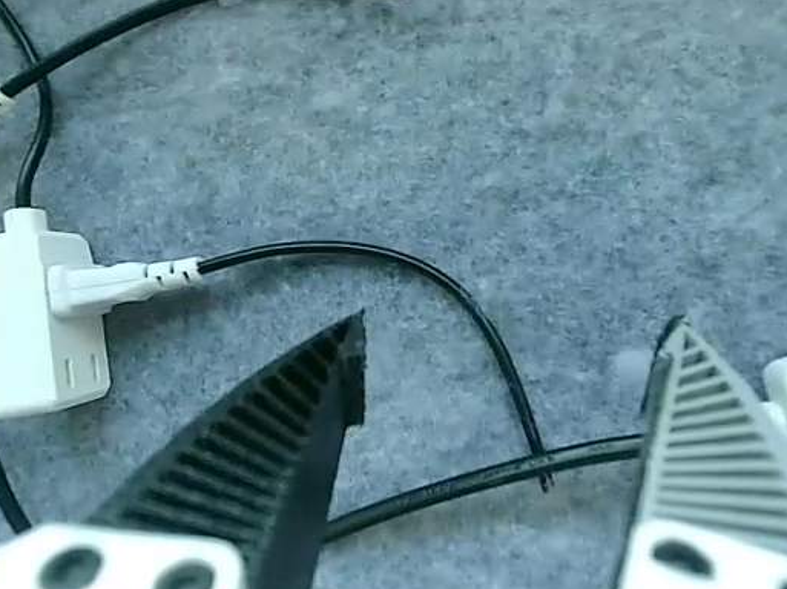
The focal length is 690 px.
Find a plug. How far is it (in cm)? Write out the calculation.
Position in the image: (42, 359)
Edge pixels: (28, 209), (48, 412)
Span in the image = sqrt((48 - 28)**2 + (412 - 209)**2) = 204 px
Actual span ~ 5.7 cm
Distance from the camera = focal length * actual span / span in the image = 690 * 5.7 / 204 = 19.3 cm
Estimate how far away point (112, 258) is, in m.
0.210
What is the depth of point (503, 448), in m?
0.179
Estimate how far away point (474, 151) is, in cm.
18.7
